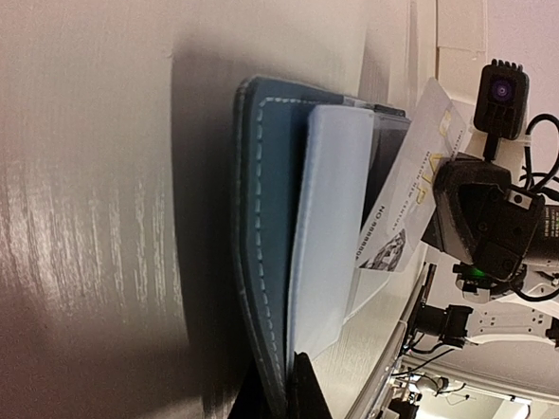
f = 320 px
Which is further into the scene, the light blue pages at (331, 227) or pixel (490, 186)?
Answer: pixel (490, 186)
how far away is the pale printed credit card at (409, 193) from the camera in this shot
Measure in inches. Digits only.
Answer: 5.2
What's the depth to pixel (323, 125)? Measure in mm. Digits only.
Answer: 68
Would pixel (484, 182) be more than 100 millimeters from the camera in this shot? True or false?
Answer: true
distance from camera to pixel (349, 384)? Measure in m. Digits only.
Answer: 0.247
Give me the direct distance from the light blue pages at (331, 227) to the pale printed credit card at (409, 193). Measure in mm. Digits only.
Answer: 64
